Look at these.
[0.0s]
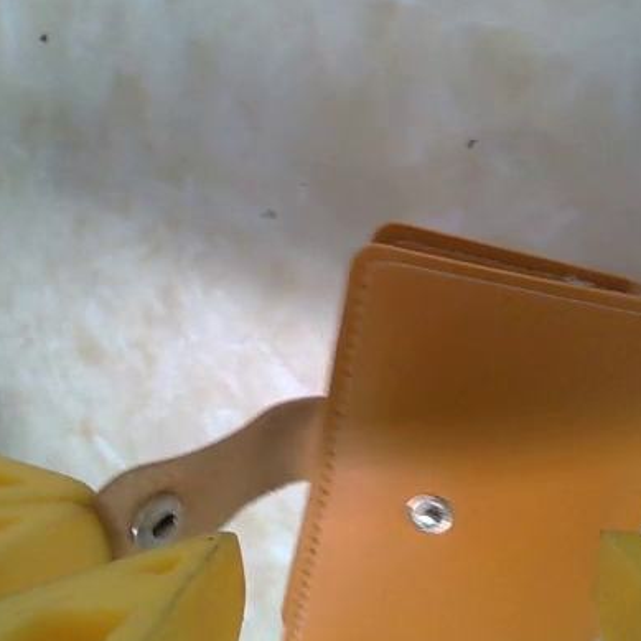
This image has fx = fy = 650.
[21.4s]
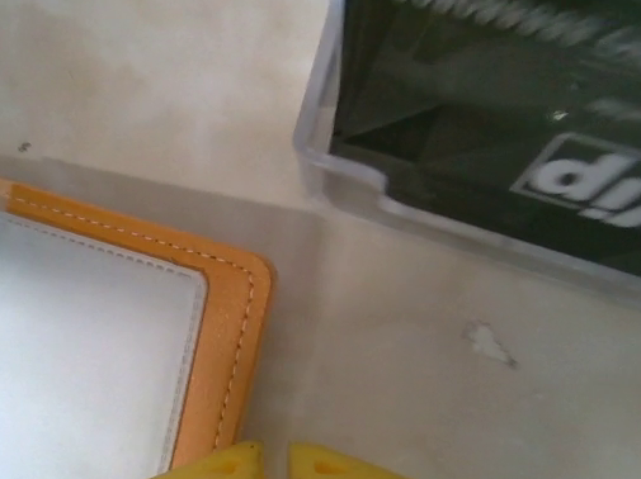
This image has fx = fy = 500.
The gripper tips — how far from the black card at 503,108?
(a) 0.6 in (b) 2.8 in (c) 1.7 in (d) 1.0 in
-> b
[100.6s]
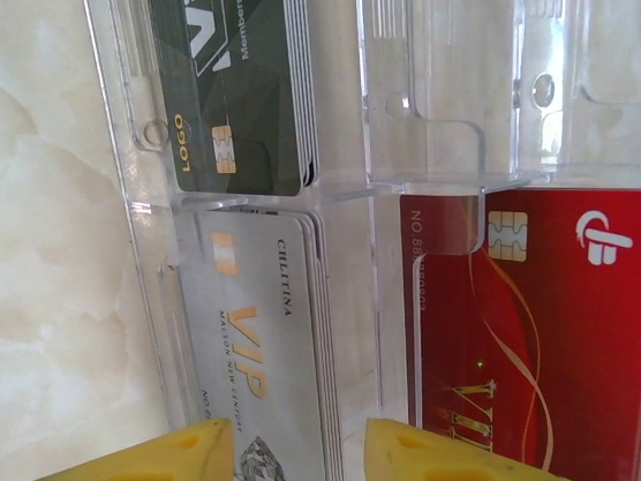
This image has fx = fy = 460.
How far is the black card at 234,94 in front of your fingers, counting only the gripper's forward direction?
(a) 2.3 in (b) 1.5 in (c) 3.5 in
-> b
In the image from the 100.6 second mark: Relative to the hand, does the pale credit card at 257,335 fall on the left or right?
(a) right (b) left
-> b
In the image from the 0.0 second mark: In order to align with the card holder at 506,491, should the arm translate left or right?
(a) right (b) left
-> a
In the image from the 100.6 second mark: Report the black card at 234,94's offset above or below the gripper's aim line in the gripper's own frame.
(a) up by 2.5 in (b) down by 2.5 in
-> a
